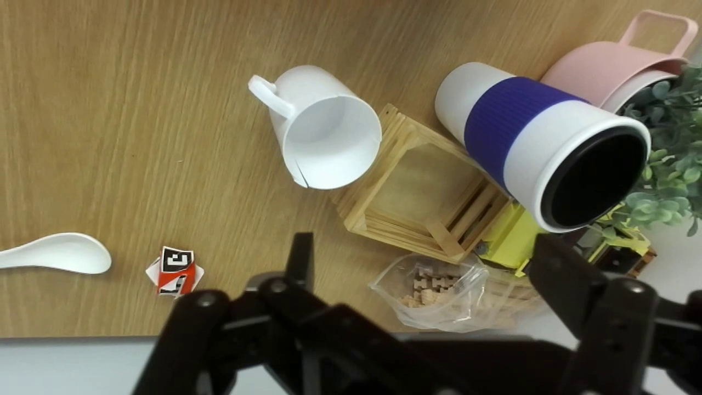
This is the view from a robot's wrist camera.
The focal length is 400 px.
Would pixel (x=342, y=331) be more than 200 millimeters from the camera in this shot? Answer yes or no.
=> no
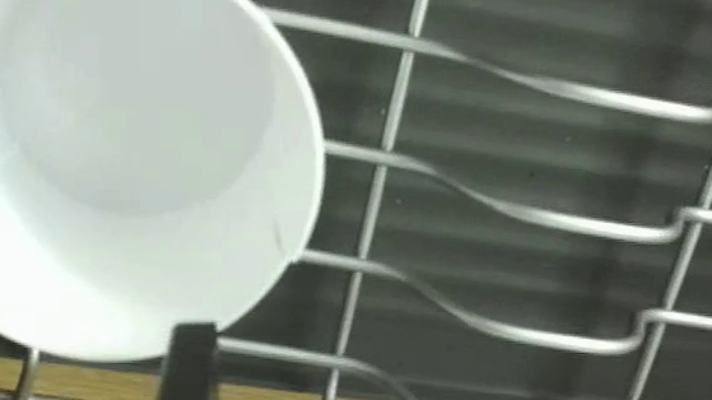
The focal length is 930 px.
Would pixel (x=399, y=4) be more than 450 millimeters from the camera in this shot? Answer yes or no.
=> no
